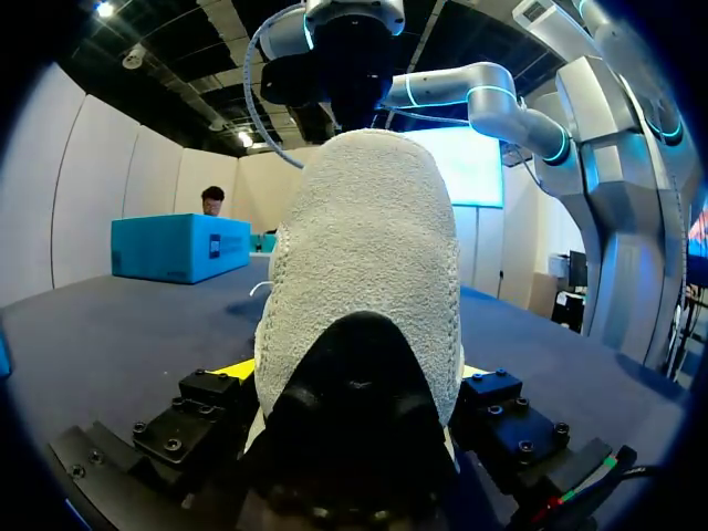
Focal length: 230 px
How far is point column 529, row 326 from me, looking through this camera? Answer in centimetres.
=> 26.7 centimetres
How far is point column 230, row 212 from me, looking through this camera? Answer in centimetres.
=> 253.9 centimetres
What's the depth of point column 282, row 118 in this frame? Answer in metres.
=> 3.803 metres
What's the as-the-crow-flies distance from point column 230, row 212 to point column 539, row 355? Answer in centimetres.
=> 301.3 centimetres
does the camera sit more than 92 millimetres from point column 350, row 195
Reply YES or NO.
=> NO
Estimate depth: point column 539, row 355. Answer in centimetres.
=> 17.9 centimetres
